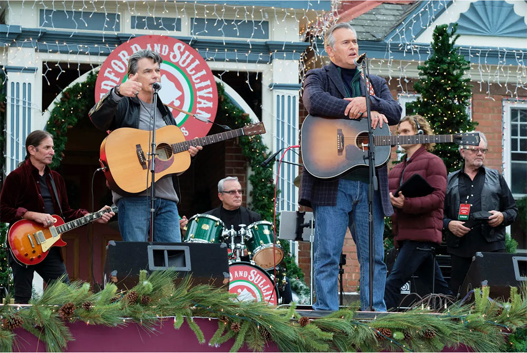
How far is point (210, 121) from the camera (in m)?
9.77
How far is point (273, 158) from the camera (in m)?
11.99
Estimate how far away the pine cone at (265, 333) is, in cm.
590.7
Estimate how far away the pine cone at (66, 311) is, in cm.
551.3
